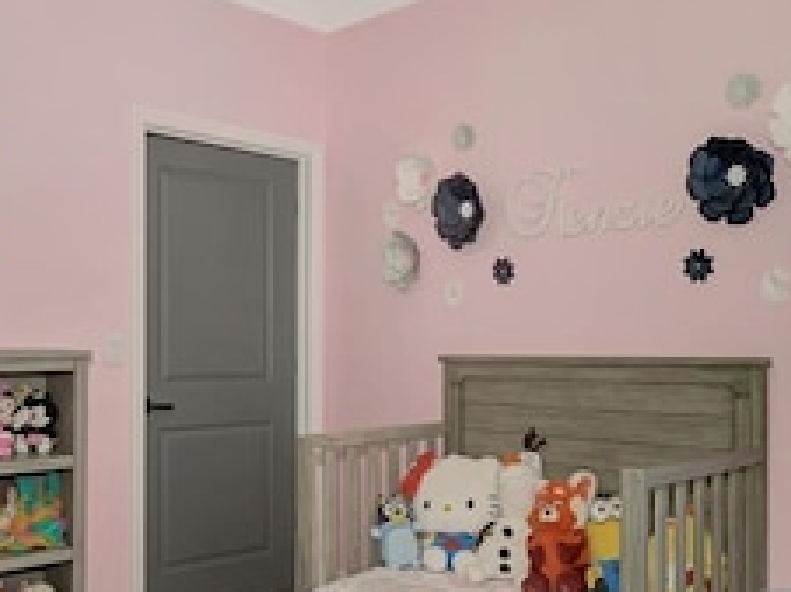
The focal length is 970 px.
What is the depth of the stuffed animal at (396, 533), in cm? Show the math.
Endpoints: (384, 496), (404, 571)
True size ~ 27.2 cm
Apparent size = sqrt((404 - 384)**2 + (571 - 496)**2) = 78 px
Depth = focal length * true size / apparent size = 970 * 27.2 / 78 = 338.3 cm
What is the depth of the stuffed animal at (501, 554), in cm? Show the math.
Endpoints: (505, 518), (505, 582)
True size ~ 21.2 cm
Apparent size = 582 - 518 = 64 px
Depth = focal length * true size / apparent size = 970 * 21.2 / 64 = 321.3 cm
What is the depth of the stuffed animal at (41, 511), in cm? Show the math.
Endpoints: (43, 474), (43, 548)
True size ~ 26.0 cm
Apparent size = 548 - 474 = 74 px
Depth = focal length * true size / apparent size = 970 * 26.0 / 74 = 340.8 cm
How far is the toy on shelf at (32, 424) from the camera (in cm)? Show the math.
Endpoints: (36, 384), (30, 456)
True size ~ 25.1 cm
Apparent size = sqrt((36 - 30)**2 + (456 - 384)**2) = 72 px
Depth = focal length * true size / apparent size = 970 * 25.1 / 72 = 338.2 cm
